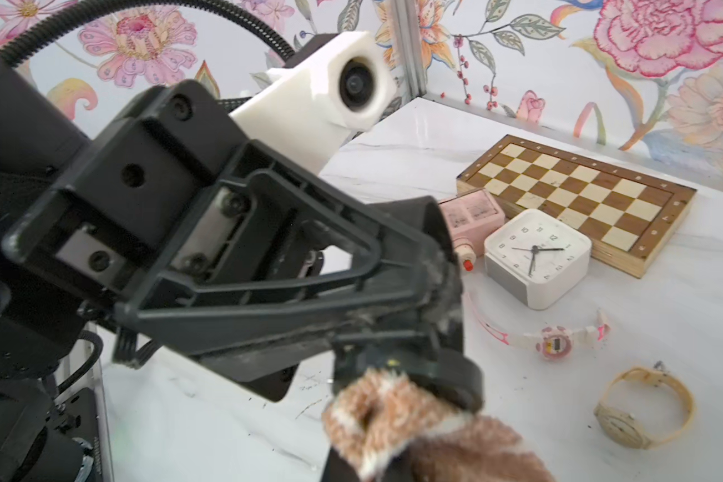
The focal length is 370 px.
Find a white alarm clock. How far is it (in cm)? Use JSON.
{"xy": [535, 251], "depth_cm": 40.6}
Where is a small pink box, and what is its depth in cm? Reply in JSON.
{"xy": [472, 214], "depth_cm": 44.3}
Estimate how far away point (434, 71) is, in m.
0.81
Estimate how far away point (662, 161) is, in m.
0.52
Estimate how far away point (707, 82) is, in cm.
44.4
